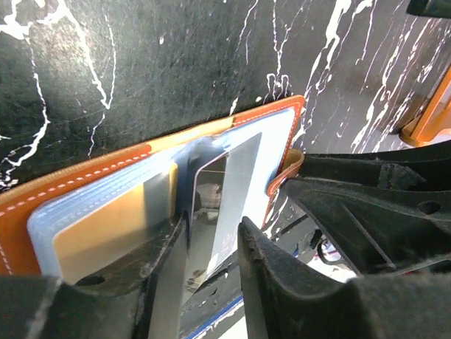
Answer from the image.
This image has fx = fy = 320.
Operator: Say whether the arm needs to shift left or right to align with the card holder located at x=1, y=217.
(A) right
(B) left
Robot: B
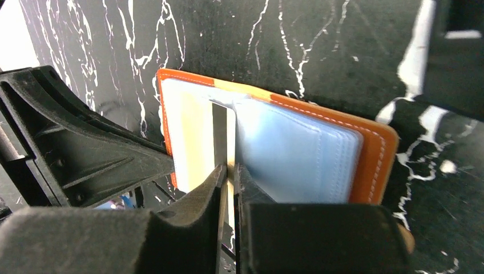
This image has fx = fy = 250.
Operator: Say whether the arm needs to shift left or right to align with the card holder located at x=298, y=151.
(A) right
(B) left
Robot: A
